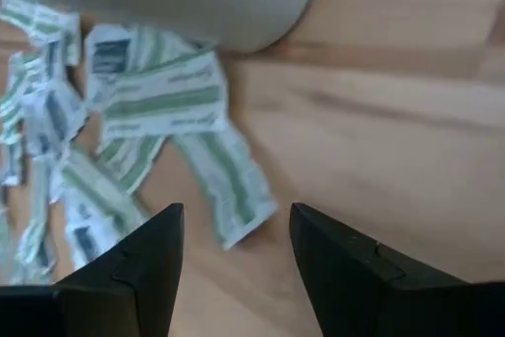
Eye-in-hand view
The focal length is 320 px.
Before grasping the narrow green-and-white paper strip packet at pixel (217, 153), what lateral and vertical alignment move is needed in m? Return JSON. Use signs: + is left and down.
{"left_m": 0.008, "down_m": -0.011}
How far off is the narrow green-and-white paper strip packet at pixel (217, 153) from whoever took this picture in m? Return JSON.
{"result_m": 0.134}
